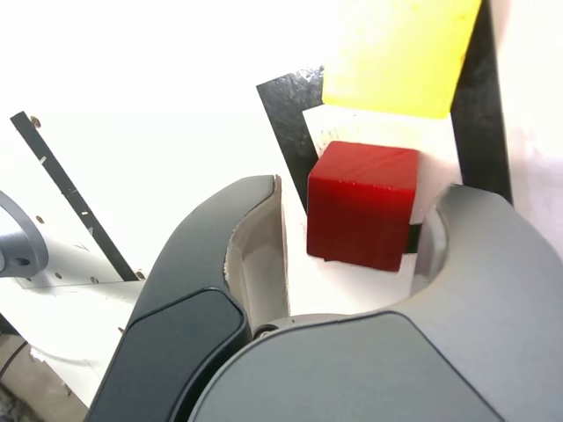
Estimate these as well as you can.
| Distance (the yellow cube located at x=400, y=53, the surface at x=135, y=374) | 4.3 inches |
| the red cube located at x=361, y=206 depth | 5.1 inches |
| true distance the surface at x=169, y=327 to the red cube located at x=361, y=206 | 3.4 inches |
